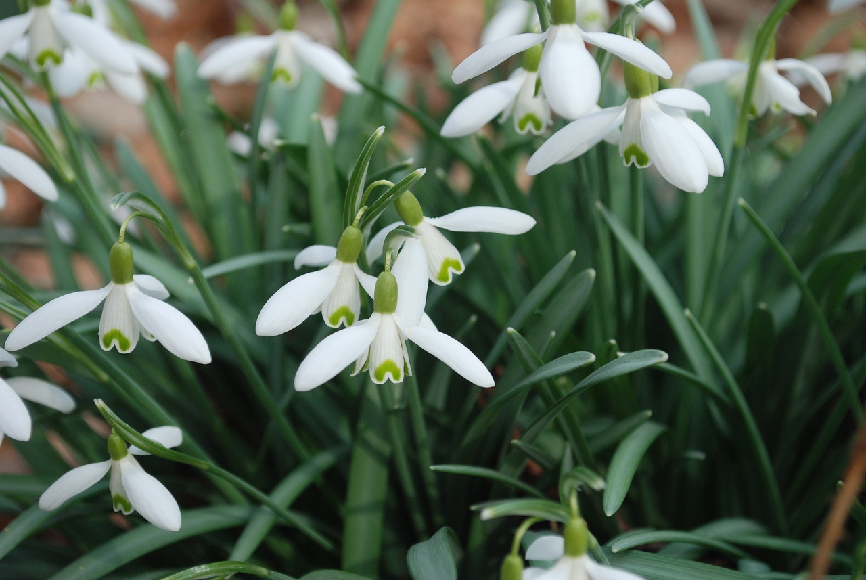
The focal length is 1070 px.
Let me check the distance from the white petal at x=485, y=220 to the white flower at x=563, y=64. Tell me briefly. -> 1.3 inches
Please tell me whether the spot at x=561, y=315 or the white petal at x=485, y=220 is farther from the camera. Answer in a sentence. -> The spot at x=561, y=315 is farther.
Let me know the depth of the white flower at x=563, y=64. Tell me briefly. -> About 7.7 inches.
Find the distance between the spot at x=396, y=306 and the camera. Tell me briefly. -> 7.9 inches, roughly.
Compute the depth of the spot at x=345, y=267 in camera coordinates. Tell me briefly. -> About 8.0 inches from the camera.
